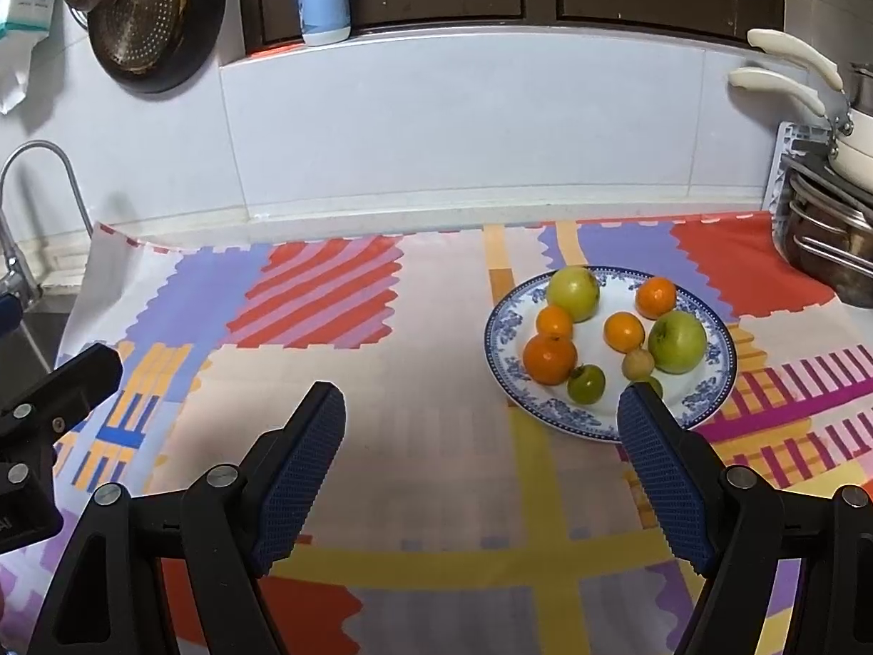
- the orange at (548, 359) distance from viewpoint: 31.6 centimeters
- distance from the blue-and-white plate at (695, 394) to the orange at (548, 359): 12.0 centimeters
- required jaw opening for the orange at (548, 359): 4.0 centimeters
